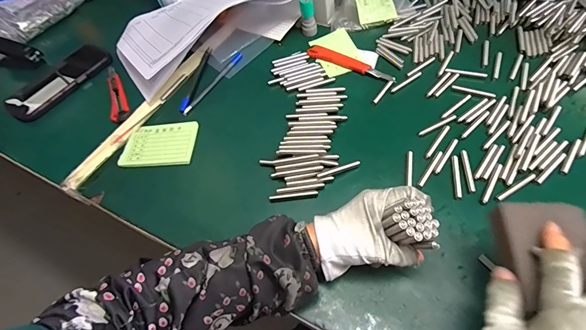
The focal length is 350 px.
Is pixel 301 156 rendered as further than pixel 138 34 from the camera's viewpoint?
No

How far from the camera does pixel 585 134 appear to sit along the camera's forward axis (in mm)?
409

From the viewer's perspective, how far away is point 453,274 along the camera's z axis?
0.349 meters

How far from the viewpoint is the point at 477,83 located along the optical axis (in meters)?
0.483

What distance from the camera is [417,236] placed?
0.298m

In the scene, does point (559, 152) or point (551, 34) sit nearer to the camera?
point (559, 152)

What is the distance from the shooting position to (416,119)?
18.21 inches

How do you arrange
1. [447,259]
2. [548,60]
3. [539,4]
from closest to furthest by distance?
[447,259] < [548,60] < [539,4]

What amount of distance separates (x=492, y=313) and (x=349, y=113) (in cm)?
30.5

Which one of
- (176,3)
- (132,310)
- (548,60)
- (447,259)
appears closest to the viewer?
(132,310)

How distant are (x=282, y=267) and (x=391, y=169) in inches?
7.59

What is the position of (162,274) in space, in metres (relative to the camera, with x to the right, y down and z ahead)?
(-0.113, 0.096, 0.320)

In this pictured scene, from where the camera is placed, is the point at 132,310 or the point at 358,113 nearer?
the point at 132,310

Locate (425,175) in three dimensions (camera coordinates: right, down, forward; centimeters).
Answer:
(16.1, 1.3, 41.1)

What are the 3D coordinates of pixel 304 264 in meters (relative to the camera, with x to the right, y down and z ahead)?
(0.012, 0.090, 0.321)

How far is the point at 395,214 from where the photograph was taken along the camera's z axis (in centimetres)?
30.5

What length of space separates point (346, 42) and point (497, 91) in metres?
0.247

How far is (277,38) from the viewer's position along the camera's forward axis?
1.936ft

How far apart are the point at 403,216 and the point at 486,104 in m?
0.259

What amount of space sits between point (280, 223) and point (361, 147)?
16.9 centimetres

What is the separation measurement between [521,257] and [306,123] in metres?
0.298

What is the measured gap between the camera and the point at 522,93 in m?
0.459

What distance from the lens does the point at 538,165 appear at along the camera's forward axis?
15.50 inches
